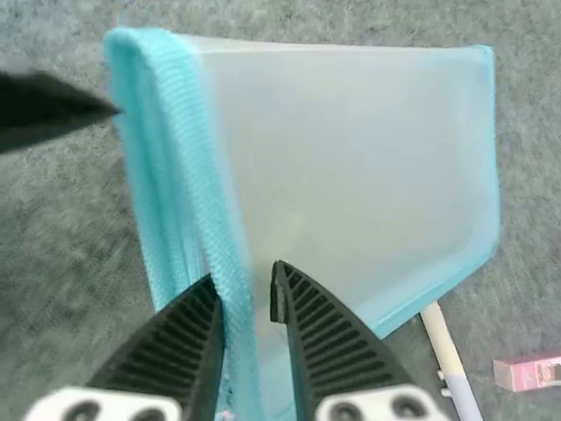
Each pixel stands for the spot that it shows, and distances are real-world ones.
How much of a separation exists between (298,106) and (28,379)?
179 millimetres

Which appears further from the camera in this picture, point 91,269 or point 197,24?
point 197,24

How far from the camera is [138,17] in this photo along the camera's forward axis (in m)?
0.213

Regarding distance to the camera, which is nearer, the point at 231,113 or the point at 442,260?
the point at 231,113

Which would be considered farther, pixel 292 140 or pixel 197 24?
pixel 197 24

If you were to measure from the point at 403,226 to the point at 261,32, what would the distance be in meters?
0.137

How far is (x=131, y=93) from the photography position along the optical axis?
0.362ft

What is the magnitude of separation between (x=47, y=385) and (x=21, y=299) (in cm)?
4.3

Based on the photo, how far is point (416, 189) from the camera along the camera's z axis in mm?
199

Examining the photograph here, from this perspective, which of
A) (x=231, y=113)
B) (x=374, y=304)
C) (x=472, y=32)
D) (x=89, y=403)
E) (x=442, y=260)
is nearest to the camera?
(x=89, y=403)

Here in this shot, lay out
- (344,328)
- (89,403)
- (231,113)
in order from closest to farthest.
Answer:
(89,403) < (344,328) < (231,113)

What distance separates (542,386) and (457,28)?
0.232 metres

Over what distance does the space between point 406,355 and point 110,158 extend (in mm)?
199

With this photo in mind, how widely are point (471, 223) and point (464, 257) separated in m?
0.021

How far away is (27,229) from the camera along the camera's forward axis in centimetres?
19.2

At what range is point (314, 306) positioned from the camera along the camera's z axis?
0.106 meters

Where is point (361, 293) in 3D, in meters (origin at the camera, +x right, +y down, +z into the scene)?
(0.033, 0.037, 0.179)

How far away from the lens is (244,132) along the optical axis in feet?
0.429

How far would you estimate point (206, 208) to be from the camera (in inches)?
4.00

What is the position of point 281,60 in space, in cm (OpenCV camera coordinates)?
(-0.3, -5.2, 13.8)

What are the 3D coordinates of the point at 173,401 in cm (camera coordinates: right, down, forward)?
(-2.1, 3.5, 7.3)

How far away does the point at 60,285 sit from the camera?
0.194 meters

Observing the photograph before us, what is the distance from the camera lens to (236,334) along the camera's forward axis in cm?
11.1
